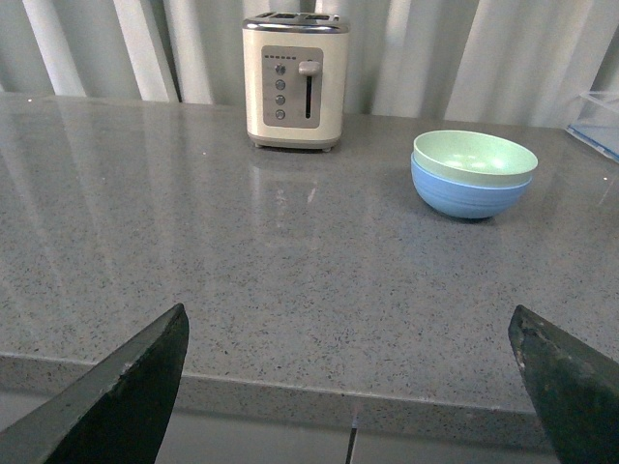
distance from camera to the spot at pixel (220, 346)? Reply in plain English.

About 27.9 centimeters from the camera.

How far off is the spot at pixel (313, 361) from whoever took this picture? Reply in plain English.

27.1 centimeters or so.

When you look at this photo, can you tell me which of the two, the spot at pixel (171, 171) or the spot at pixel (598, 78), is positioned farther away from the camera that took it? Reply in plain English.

Farther: the spot at pixel (598, 78)

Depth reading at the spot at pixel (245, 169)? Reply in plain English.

Around 55.1 centimeters.

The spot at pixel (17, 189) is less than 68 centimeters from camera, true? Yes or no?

yes

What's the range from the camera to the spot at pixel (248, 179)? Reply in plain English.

Approximately 52.3 centimeters.

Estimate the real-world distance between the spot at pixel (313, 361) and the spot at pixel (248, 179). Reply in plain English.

approx 31.3 centimeters

